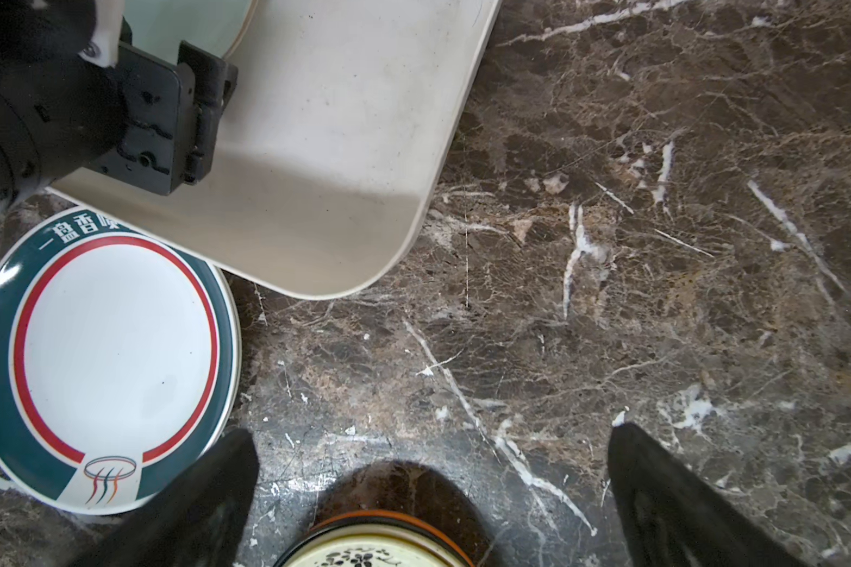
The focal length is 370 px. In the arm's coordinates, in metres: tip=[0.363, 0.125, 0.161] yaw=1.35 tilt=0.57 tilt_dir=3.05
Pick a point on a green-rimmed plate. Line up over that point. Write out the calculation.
Green-rimmed plate: pixel (102, 348)
Going straight down, the gripper lands at: (447, 342)
Gap right in the picture ≈ -0.235 m
Gap up in the picture ≈ -0.004 m
Picture right, in the arm's axes = (cos(yaw), sin(yaw)) = (cos(1.35), sin(1.35)) = (0.219, 0.976)
Picture up, in the arm's axes = (-sin(yaw), cos(yaw)) = (-0.976, 0.219)
Move = gap right * picture right + gap up * picture up = -0.235 * (0.219, 0.976) + (-0.004) * (-0.976, 0.219) = (-0.048, -0.230) m
Goal = tip + move = (0.363, 0.125) + (-0.048, -0.230) = (0.315, -0.105) m
Length of the move = sqrt((-0.048)^2 + (-0.230)^2) = 0.235 m
Lined up before moving (within 0.02 m)? 0.235 >= 0.02, so no
